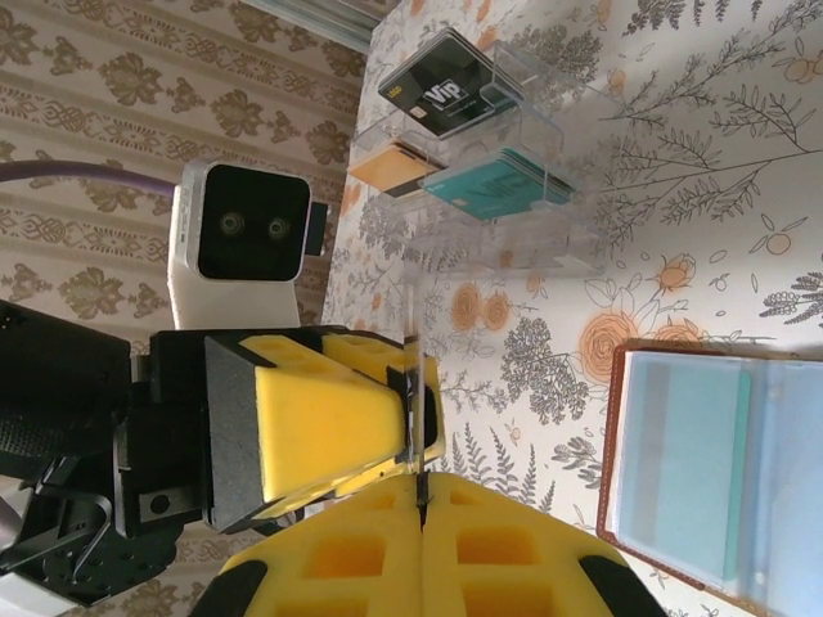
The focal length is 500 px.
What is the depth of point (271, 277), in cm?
19.6
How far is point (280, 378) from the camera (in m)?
0.13
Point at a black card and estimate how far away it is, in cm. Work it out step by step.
Position in the image: (439, 84)
Opposite edges: (415, 54), (471, 120)
Apparent size = sqrt((471 - 415)**2 + (120 - 54)**2) = 87 px
Actual size ~ 5.1 cm
Distance from the camera = focal length * actual size / apparent size = 500 * 5.1 / 87 = 29.3 cm
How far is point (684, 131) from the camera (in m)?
0.26
